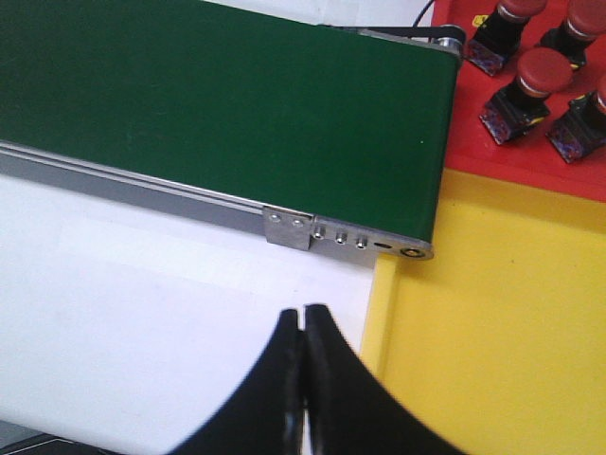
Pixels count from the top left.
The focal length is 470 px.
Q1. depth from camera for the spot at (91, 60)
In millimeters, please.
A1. Depth: 334 mm.

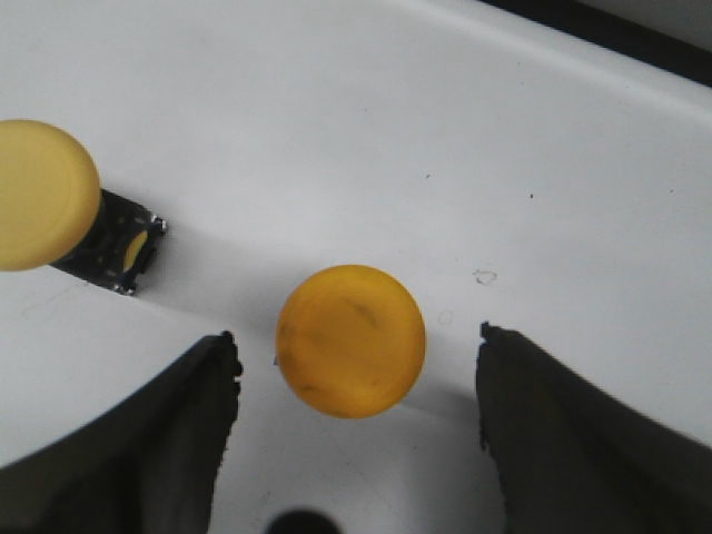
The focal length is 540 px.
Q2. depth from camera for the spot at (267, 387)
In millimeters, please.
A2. Depth: 203 mm.

